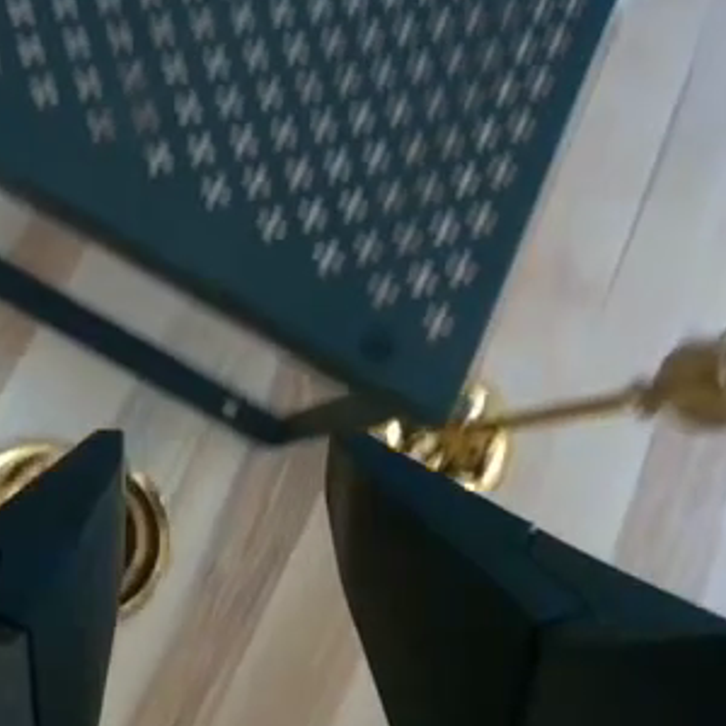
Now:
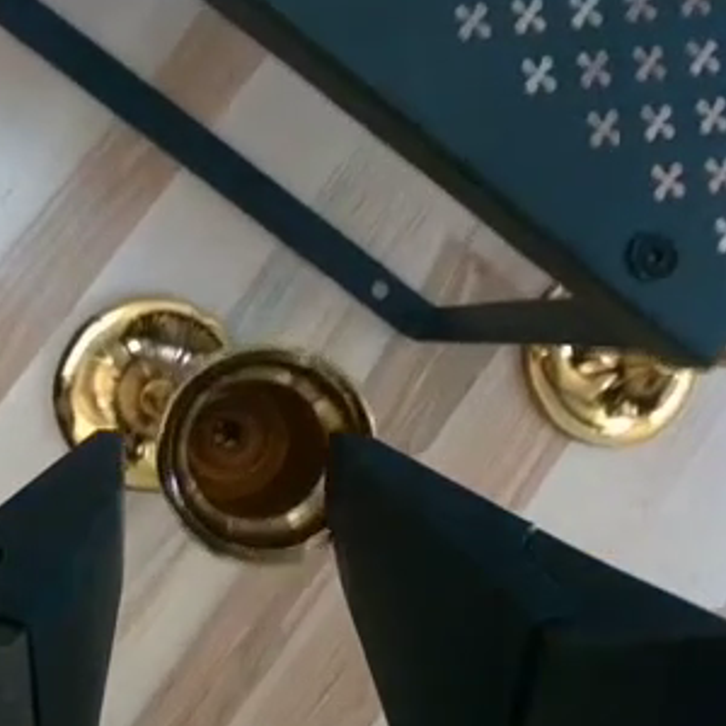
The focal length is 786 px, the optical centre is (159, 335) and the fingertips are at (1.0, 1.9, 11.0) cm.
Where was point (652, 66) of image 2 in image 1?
[354, 211]
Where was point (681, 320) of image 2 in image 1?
[411, 390]
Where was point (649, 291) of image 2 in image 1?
[385, 372]
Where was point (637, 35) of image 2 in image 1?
[339, 189]
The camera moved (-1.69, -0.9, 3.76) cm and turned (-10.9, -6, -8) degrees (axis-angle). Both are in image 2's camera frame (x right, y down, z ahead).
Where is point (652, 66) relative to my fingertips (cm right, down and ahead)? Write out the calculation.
Same point in image 1: (354, 211)
Lens distortion: small
Corrected for the turn = (354, 211) rotated by (10.9, 6, 8) degrees = (484, 82)
Shift in x = 484 − 652 = -168 px
Pixels from centre = 484 − 159 = 325 px
Depth = (focal length × move right − pixels from centre × move ahead) / shift = (786 × (-1.69) − 325 × 3.76) / (-168) = (-1328.34 − 1222) / (-168) = -2550.34 / (-168) = 15.2 cm
Right of the camera = (x − centre x) × depth / focal length = (652 − 159) × 15.2 / 786 = 9.5 cm
Down from the camera = (y − centre y) × depth / focal length = (66 − 335) × 15.2 / 786 = -5.2 cm
Offset = (right, down, depth) − fingertips = (9.5, -5.2, 15.2) − (1.0, 1.9, 11.0) = (8.5, -7.1, 4.2) cm
Would closing now pinch that exact spot? no
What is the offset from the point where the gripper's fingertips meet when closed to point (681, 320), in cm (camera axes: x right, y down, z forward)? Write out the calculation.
Same point in image 1: (411, 390)
Lens distortion: small
Corrected for the turn = (411, 390) rotated by (10.9, 6, 8) degrees = (505, 282)
Shift in x = 505 − 681 = -176 px
Pixels from centre = 505 − 159 = 346 px
Depth = (focal length × move right − pixels from centre × move ahead) / shift = (786 × (-1.69) − 346 × 3.76) / (-176) = (-1328.34 − 1300.96) / (-176) = -2629.3 / (-176) = 14.9 cm
Right of the camera = (x − centre x) × depth / focal length = (681 − 159) × 14.9 / 786 = 9.9 cm
Down from the camera = (y − centre y) × depth / focal length = (320 − 335) × 14.9 / 786 = -0.3 cm
Offset = (right, down, depth) − fingertips = (9.9, -0.3, 14.9) − (1.0, 1.9, 11.0) = (8.9, -2.2, 3.9) cm
Would closing now pinch that exact spot? no
